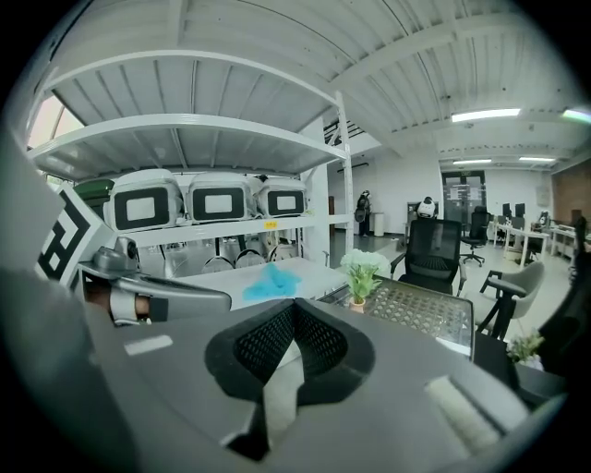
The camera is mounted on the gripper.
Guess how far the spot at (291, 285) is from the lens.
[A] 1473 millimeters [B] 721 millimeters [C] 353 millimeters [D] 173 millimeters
[B]
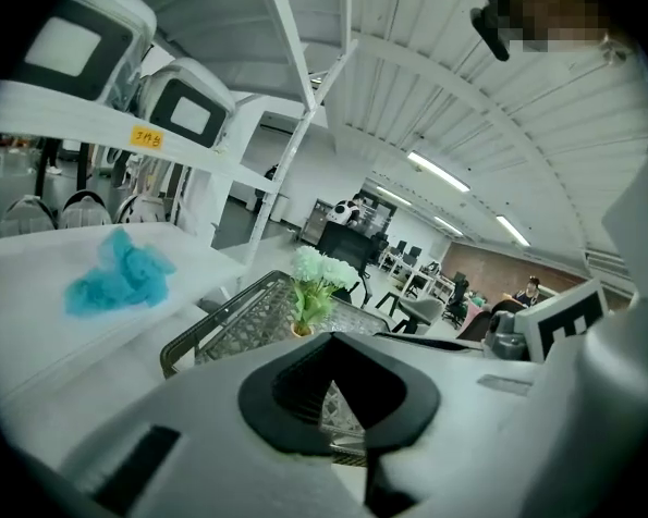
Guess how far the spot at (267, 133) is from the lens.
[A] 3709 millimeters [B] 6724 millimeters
[A]
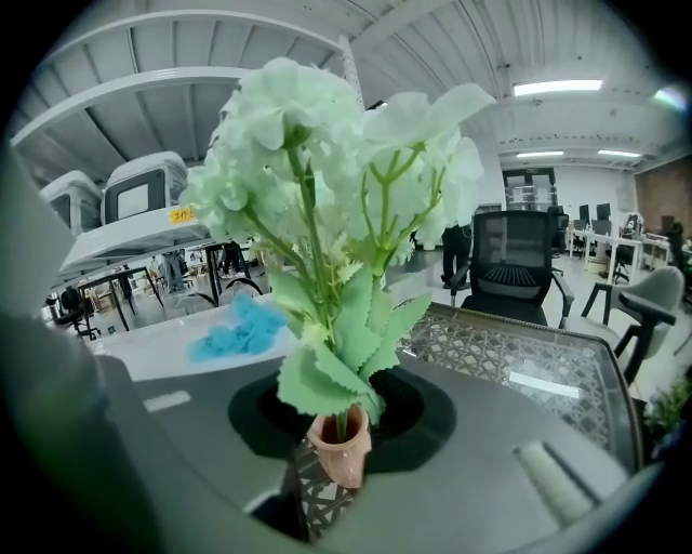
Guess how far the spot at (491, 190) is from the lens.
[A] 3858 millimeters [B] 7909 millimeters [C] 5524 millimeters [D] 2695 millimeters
[D]
